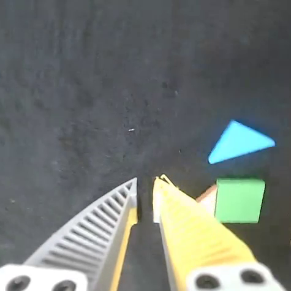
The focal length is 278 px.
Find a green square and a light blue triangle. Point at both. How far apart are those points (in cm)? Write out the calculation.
Green square: at (239, 199), depth ≈ 20.9 cm
Light blue triangle: at (239, 143), depth ≈ 19.3 cm
Gap across the image ≈ 4.3 cm
Depth gap = 20.9 − 19.3 = 1.6 cm
Total distance = √(gap across the image² + depth gap²) = √(4.3² + 1.6²) = 4.6 cm
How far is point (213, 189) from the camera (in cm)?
21.1
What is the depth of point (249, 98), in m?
0.188
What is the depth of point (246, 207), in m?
0.212
